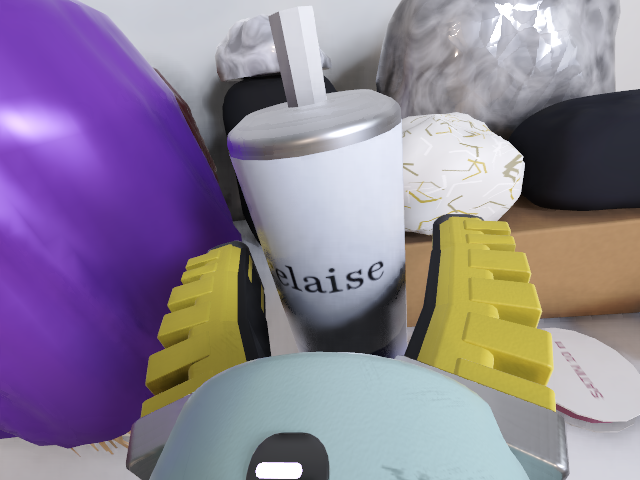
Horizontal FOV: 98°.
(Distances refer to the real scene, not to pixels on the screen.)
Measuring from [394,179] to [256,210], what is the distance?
40 mm

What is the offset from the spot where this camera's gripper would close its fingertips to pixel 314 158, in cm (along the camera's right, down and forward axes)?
(-1.0, -3.1, -5.3)

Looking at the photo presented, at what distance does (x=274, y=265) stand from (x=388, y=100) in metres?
0.059

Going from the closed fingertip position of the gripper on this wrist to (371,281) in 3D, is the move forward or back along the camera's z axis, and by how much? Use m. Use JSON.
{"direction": "back", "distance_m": 0.031}

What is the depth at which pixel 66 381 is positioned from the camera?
14.8 centimetres

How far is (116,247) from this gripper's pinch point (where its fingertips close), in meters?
0.124

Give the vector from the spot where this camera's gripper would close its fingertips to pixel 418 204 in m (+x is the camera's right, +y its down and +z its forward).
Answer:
(0.061, -0.038, 0.080)

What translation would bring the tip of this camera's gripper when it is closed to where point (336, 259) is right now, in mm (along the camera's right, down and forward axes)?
(-4, -7, -38)

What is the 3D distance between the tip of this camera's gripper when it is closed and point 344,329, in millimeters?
29

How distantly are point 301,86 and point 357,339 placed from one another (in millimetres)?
82

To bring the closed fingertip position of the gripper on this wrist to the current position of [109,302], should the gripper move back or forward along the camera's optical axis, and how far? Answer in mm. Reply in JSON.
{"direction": "forward", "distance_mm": 34}

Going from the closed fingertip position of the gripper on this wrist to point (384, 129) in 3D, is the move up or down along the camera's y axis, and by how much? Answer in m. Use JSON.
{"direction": "up", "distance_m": 0.040}

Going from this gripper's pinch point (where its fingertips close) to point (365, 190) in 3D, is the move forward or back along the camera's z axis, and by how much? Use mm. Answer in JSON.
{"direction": "back", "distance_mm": 46}

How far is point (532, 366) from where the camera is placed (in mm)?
55

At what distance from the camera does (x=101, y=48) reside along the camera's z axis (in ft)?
0.484

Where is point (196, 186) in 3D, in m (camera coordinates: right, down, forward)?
(-0.085, -0.037, 0.192)

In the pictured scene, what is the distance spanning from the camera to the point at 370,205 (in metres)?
0.074

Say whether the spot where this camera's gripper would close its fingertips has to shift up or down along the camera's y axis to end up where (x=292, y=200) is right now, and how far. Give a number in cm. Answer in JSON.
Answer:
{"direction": "up", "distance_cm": 2.2}

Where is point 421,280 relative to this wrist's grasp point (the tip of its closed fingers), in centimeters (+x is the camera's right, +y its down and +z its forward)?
(8.0, 2.3, 12.4)

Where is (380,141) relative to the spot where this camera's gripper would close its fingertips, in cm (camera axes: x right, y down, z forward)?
(0.6, -3.7, -4.9)
